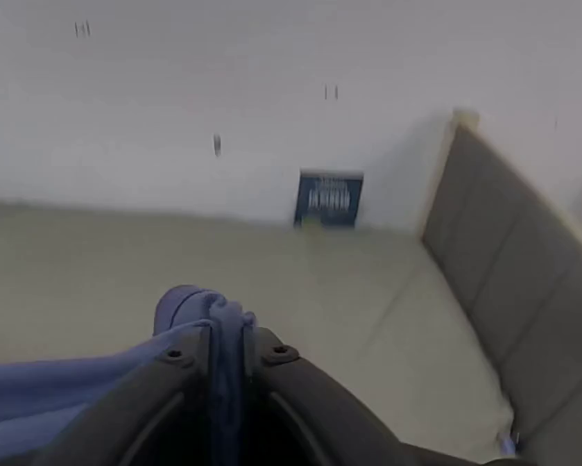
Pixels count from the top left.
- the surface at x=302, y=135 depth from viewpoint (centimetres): 98
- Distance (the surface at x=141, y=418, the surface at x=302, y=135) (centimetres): 95
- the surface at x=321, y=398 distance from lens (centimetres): 8
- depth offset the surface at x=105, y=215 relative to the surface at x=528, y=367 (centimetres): 36
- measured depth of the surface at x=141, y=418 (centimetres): 7
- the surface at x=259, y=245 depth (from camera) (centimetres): 95
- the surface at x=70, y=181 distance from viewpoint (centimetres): 97
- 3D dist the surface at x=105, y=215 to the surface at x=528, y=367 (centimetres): 100
